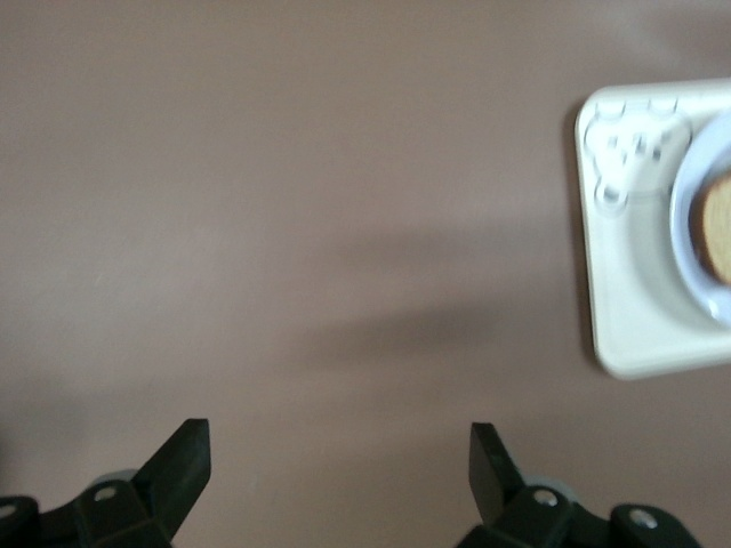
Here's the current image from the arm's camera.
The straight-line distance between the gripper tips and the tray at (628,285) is 37.7 cm.
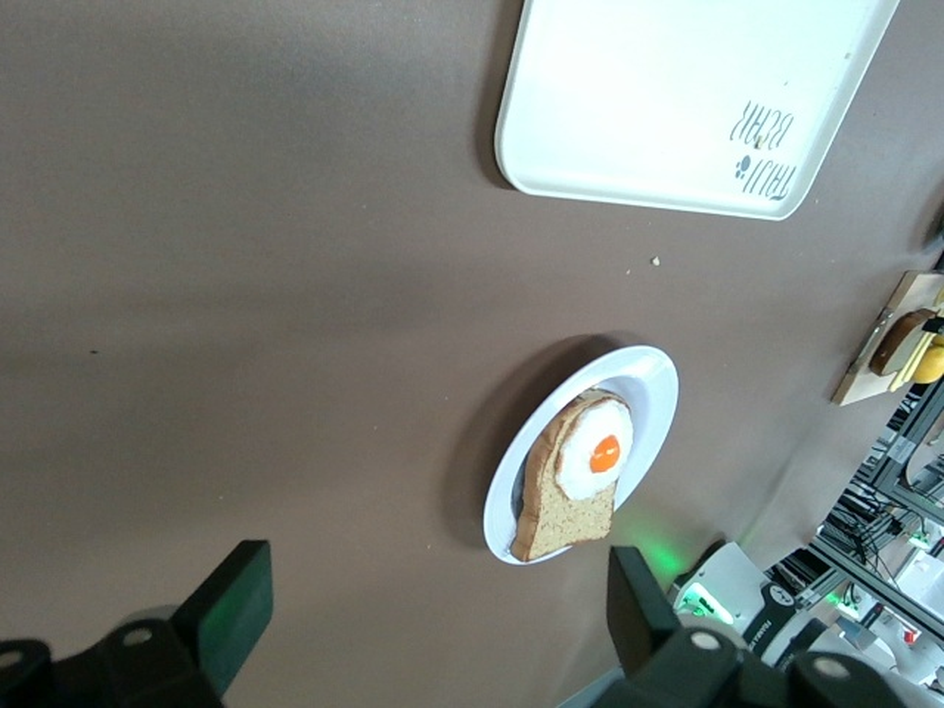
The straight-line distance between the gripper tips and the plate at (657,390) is 37.6 cm.
